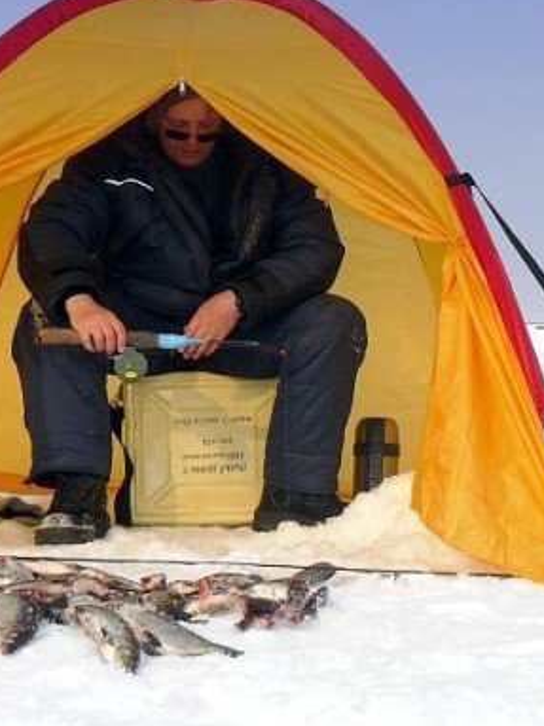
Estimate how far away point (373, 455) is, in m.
4.586
